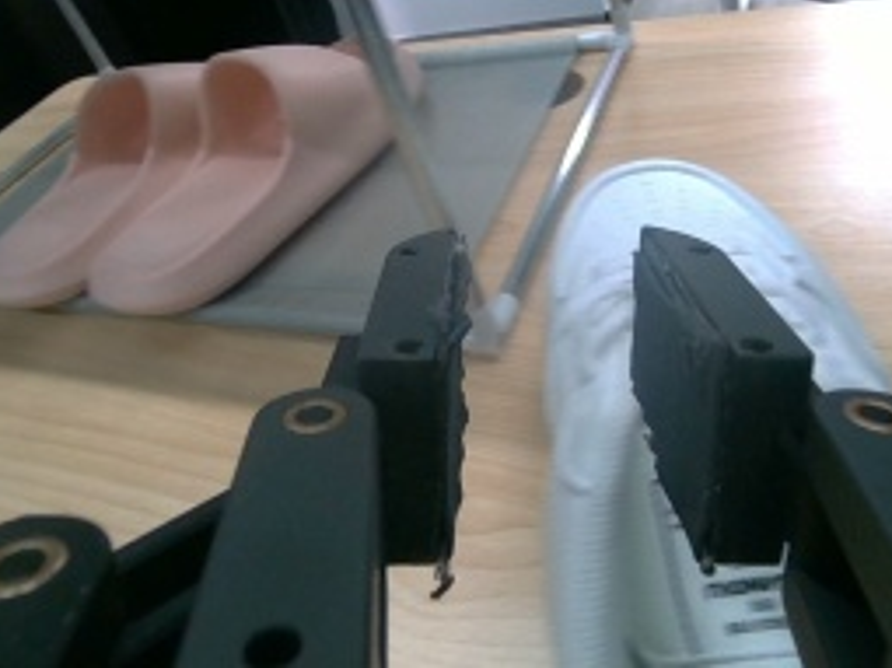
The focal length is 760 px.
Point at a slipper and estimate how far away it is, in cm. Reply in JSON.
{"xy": [138, 131], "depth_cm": 49.4}
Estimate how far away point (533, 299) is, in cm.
33.9
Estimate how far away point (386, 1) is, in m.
1.984
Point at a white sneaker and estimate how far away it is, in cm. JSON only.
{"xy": [641, 610], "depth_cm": 17.0}
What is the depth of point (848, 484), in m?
0.062
